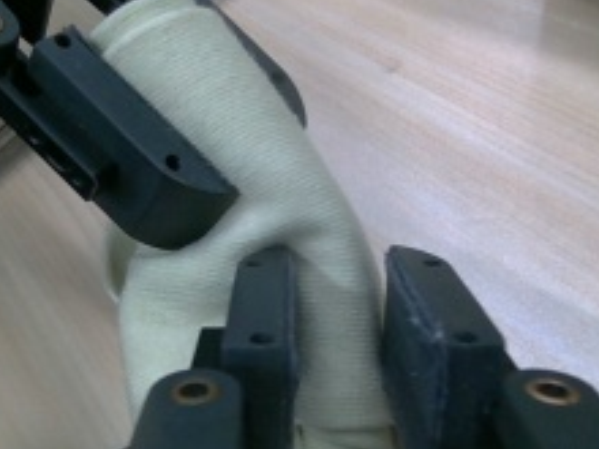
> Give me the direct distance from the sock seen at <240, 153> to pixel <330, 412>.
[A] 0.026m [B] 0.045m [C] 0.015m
[B]
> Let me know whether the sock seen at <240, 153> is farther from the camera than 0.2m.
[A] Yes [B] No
[B]
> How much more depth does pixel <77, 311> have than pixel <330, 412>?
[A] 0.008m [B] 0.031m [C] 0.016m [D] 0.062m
[D]
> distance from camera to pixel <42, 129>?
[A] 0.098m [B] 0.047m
[A]
